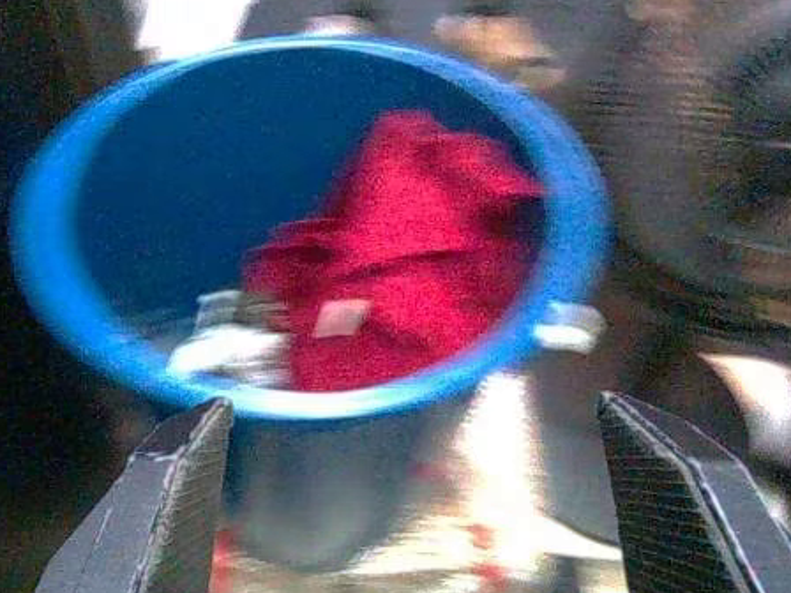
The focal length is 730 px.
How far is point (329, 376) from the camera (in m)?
0.47
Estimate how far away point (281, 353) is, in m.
0.49
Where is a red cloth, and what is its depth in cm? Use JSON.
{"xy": [421, 237], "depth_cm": 47.2}
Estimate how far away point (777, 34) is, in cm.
48.5
